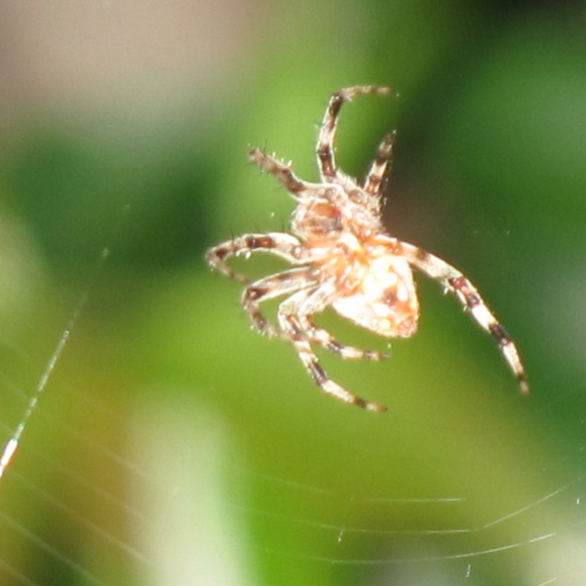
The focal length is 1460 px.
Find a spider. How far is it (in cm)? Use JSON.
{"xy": [343, 262], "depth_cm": 9.9}
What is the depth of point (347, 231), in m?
0.10
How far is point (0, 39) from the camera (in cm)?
12.7
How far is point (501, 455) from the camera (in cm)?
8.4
